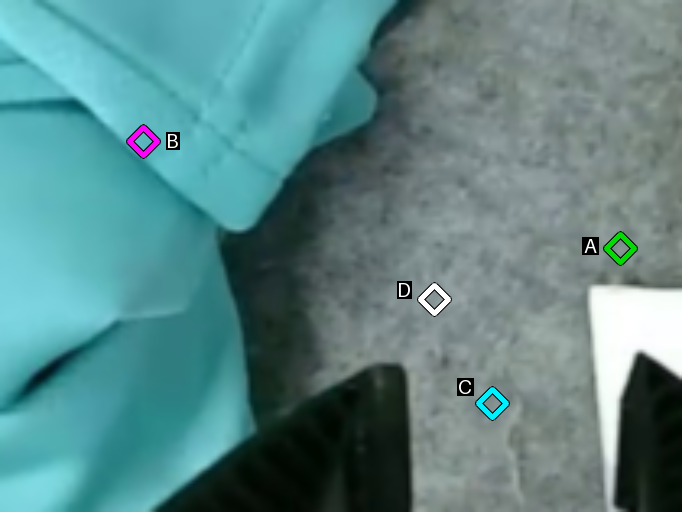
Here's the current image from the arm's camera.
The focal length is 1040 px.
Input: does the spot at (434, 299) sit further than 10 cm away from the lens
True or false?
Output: true
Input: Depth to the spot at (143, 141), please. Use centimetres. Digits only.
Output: 14.7
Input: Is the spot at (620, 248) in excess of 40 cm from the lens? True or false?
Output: false
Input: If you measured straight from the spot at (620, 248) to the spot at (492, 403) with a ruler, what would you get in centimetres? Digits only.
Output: 4.3
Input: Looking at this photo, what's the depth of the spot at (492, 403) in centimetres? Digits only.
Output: 22.1
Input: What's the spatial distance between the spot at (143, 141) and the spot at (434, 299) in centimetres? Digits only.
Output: 8.9
